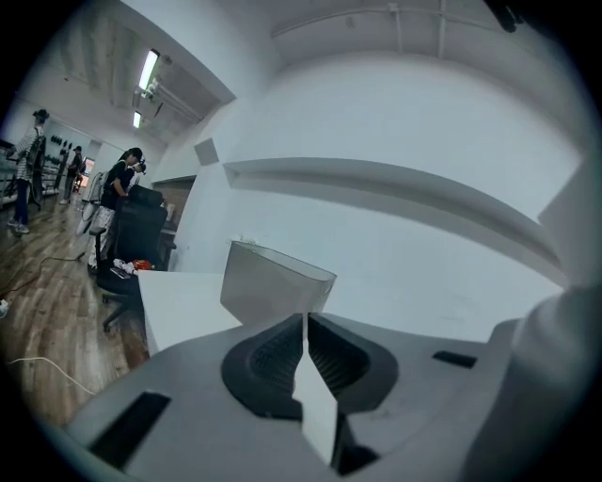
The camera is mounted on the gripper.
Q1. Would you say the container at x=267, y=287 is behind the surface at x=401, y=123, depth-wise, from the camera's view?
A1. No.

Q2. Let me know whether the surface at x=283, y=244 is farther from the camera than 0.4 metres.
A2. Yes.

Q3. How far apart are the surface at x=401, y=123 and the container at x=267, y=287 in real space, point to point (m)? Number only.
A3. 0.899

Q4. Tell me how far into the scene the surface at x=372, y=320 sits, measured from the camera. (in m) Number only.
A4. 0.556

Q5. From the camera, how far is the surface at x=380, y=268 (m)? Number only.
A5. 0.583

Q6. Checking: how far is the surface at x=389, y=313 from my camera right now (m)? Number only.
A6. 0.531

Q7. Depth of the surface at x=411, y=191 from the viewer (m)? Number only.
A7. 0.562

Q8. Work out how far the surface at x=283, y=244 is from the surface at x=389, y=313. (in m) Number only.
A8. 0.650

